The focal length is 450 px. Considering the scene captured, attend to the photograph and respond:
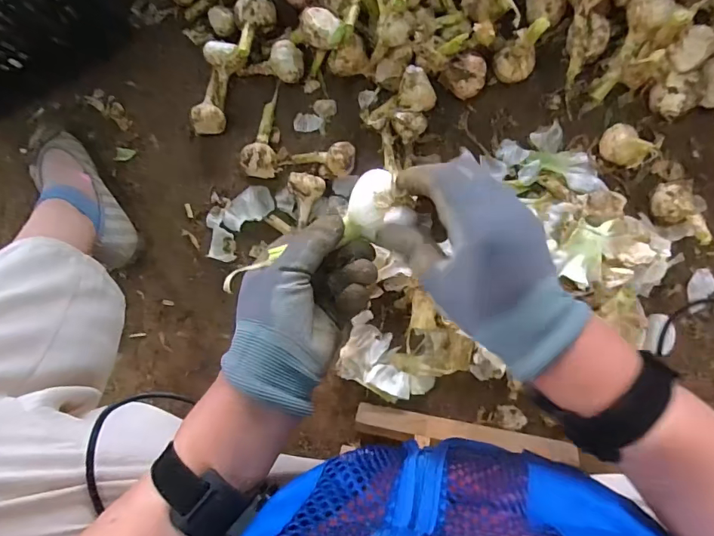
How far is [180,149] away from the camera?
66.9 cm

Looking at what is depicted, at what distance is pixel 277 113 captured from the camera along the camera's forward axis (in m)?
0.648

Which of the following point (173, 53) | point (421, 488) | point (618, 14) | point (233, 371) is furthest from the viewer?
point (173, 53)

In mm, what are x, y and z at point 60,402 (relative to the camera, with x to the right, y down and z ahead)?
(-253, 115, 384)

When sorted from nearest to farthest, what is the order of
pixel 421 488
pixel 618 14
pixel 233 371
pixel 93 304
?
1. pixel 421 488
2. pixel 233 371
3. pixel 93 304
4. pixel 618 14

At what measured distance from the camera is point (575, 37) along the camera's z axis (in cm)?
55.9

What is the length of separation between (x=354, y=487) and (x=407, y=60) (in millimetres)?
521

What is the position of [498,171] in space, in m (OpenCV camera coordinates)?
(0.191, -0.130, 0.608)

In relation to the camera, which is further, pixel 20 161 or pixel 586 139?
pixel 20 161

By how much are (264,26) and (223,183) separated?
22.4 centimetres

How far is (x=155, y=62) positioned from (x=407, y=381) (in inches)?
22.99

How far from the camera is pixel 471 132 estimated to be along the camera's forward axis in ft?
2.024

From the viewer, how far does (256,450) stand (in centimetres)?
28.2

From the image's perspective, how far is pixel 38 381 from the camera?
39.9cm

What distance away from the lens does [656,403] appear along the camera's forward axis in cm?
24.6

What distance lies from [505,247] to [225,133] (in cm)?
51.9

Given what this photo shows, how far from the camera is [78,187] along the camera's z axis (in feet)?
1.954

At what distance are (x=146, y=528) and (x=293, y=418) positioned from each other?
0.332 feet

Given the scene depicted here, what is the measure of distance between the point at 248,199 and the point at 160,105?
8.19 inches

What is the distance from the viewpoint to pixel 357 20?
0.598 metres

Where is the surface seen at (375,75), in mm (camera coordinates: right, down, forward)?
(25, -258, 607)

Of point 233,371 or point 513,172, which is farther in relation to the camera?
point 513,172

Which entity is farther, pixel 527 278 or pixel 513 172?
pixel 513 172
